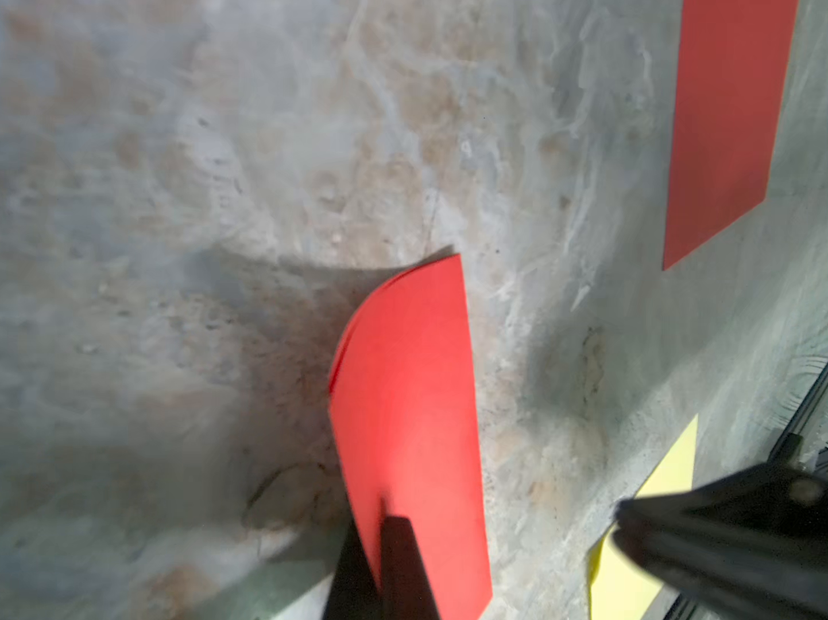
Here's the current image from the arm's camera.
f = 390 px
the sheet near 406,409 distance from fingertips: 0.03 m
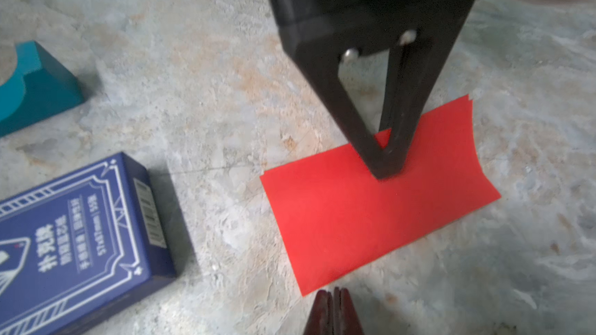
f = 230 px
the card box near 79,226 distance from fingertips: 0.11 m
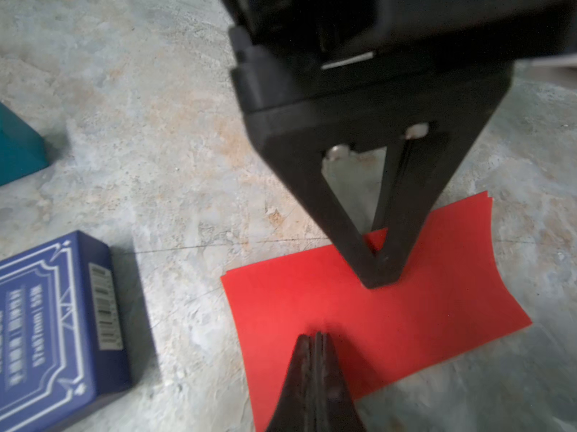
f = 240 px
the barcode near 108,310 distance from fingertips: 0.08 m
